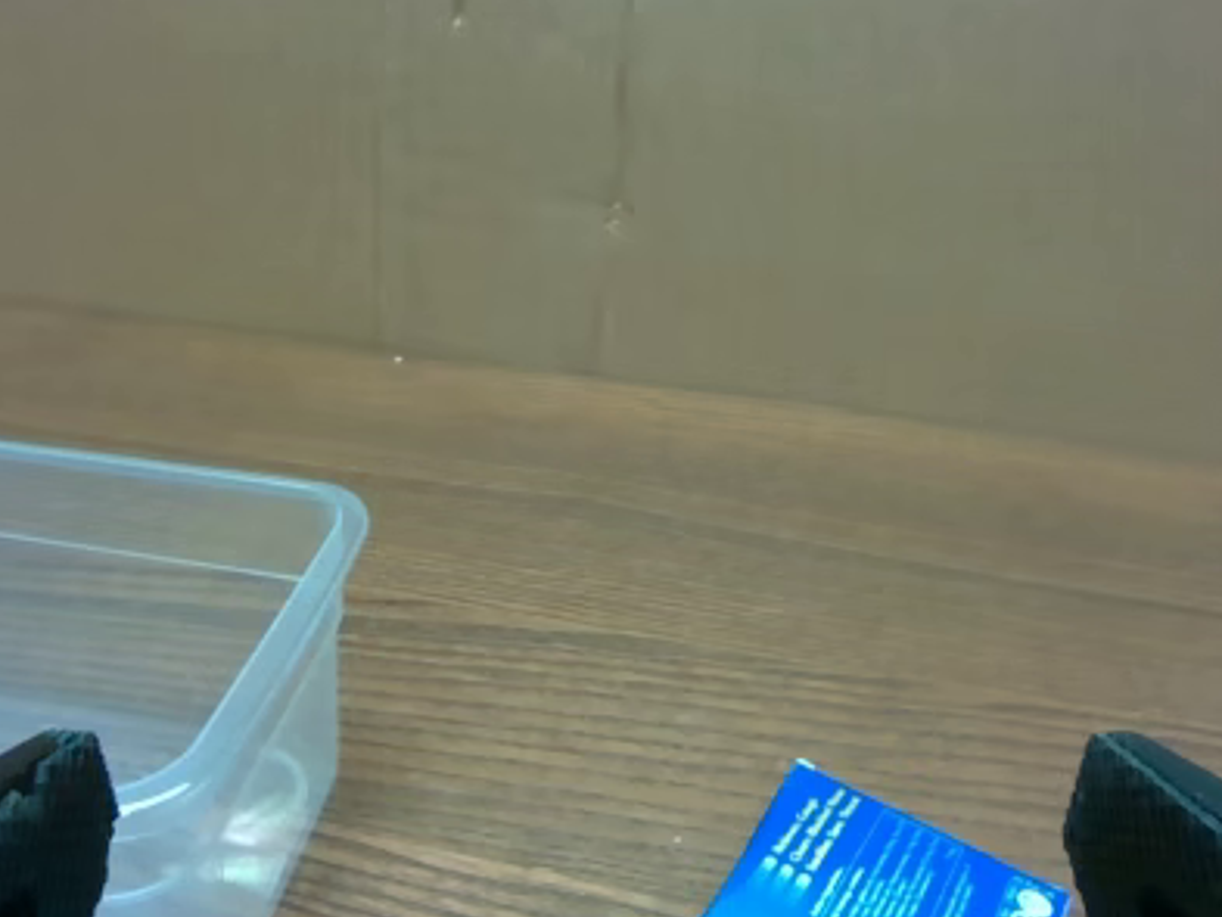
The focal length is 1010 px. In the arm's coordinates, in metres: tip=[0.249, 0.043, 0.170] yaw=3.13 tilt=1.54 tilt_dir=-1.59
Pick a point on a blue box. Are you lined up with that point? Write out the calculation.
Blue box: pixel (865, 899)
Going straight down, the gripper lands: below the image
Gap right in the image ~ 0.086 m
Gap up in the image ~ 0.112 m
Image right, in the arm's axes = (cos(yaw), sin(yaw)) = (cos(3.13), sin(3.13)) = (-1.000, 0.012)
Image up, in the arm's axes = (-sin(yaw), cos(yaw)) = (-0.012, -1.000)
Move = gap right * image right + gap up * image up = 0.086 * (-1.000, 0.012) + 0.112 * (-0.012, -1.000) = (-0.087, -0.111) m
Target = tip + move = (0.249, 0.043) + (-0.087, -0.111) = (0.162, -0.068) m
Length of the move = sqrt((-0.087)**2 + (-0.111)**2) = 0.141 m
Lined up (within 0.02 m)? 0.141 >= 0.02, so no
